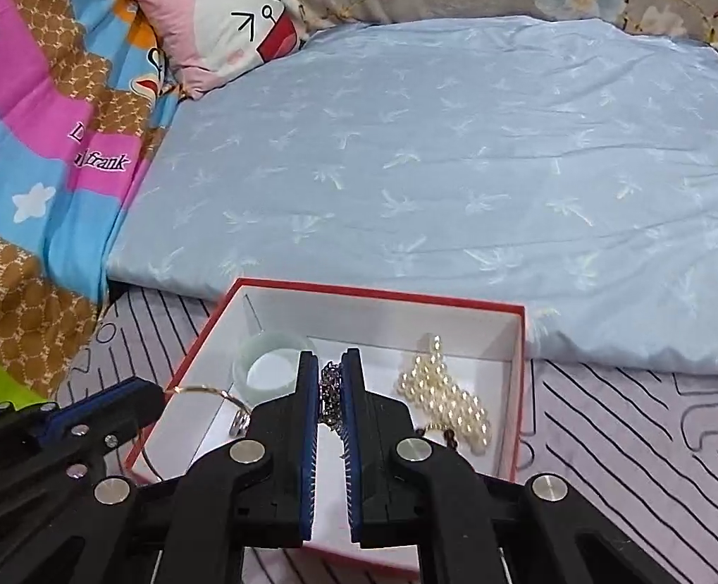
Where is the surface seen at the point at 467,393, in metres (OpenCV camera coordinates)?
(0.076, 0.071, 0.293)

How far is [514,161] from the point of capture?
461 millimetres

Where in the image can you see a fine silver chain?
[328, 385]

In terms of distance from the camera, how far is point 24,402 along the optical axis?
37.6 centimetres

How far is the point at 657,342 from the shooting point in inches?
11.06

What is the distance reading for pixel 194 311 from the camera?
1.365 ft

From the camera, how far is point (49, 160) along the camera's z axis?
18.16 inches

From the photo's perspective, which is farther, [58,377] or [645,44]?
[645,44]

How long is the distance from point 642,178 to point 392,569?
465 millimetres

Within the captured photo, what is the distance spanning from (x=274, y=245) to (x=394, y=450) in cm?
35.7

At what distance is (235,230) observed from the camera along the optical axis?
43.9 centimetres

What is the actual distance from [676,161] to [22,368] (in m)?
0.838

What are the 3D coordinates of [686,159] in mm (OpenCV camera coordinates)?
(430, -160, 430)

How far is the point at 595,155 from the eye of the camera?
17.87 inches

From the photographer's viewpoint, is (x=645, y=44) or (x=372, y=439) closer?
(x=372, y=439)

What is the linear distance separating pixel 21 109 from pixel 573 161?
737mm

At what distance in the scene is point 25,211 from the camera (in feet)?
1.372

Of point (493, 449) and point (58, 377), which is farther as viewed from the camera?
point (58, 377)
